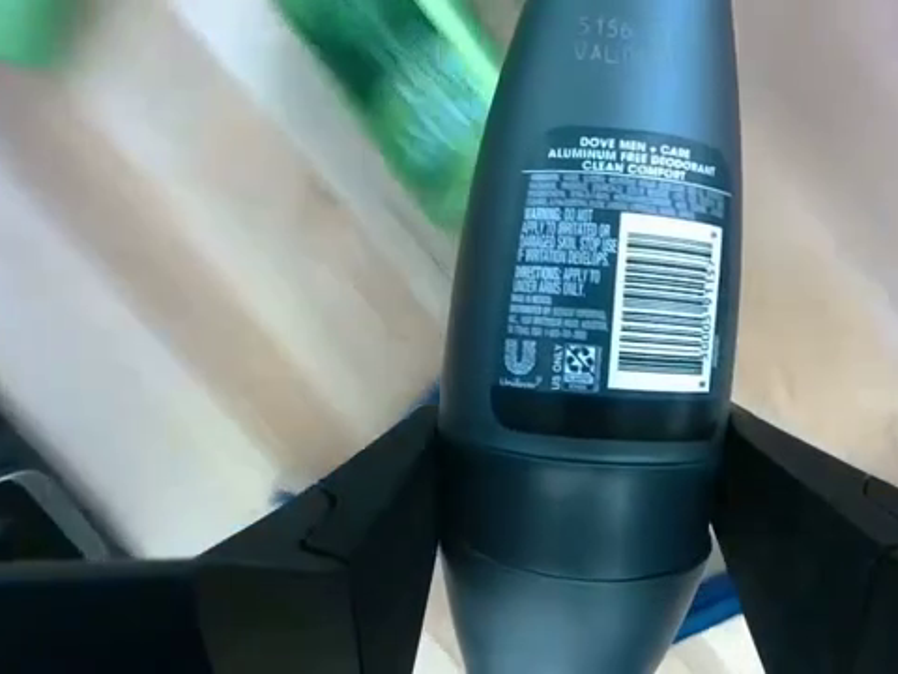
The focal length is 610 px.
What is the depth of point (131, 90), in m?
0.180
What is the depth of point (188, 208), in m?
0.183
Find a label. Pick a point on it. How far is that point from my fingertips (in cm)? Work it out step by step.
Where the fingertips would meet: pixel (584, 439), depth ~ 10.9 cm
Label: pixel (614, 296), depth ~ 8.0 cm
Ahead = object depth - fingertip depth = 8.0 - 10.9 = -2.9 cm
Right of the fingertips ~ 0.1 cm
Down from the fingertips ~ -2.3 cm
Total distance = sqrt(ahead**2 + right**2 + down**2) = sqrt((-2.9)**2 + 0.1**2 + (-2.3)**2) = 3.7 cm
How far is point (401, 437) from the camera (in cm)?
9.1
